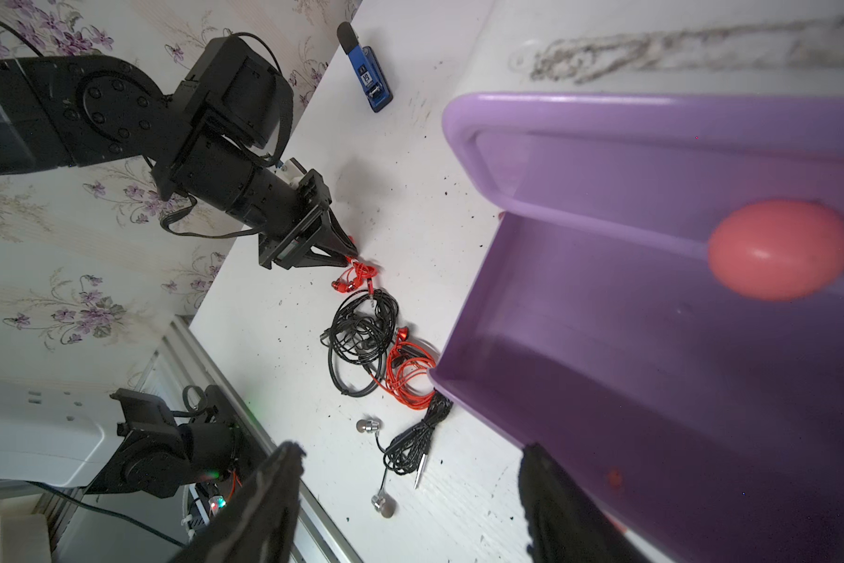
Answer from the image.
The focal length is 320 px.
Should the TCP slide left or right to align with the purple bin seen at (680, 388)? Return JSON.
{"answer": "right"}
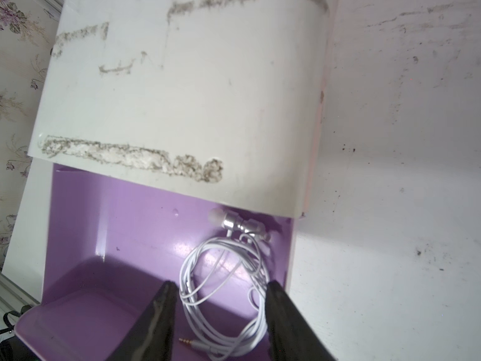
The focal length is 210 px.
Should the TCP slide left or right to align with the purple bin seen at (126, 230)? Return JSON.
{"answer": "left"}
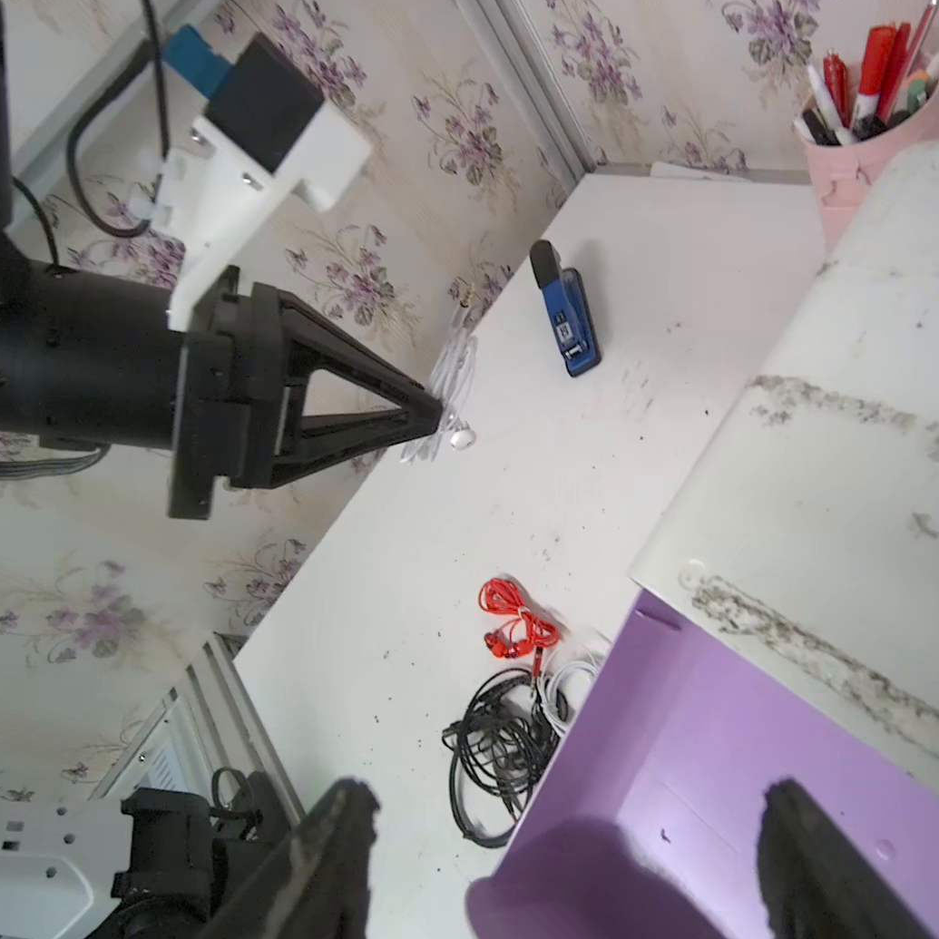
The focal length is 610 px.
Should the TCP slide left or right to align with the purple bin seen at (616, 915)? Return JSON.
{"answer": "right"}
